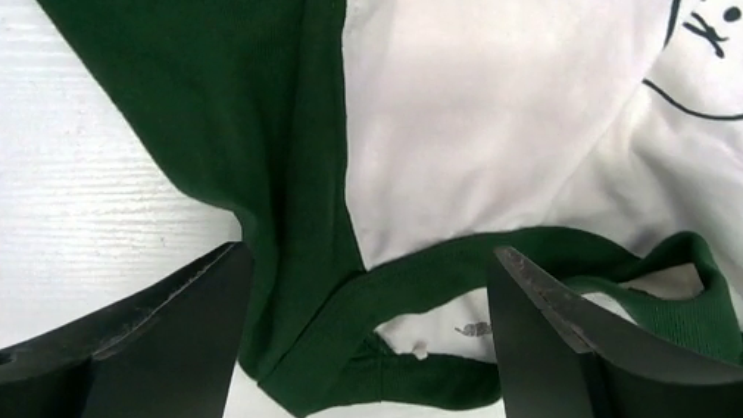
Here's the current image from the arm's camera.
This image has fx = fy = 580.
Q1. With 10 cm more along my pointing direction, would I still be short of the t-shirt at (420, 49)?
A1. no

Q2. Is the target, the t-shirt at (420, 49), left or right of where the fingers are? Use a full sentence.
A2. The t-shirt at (420, 49) lies to the gripper's right.

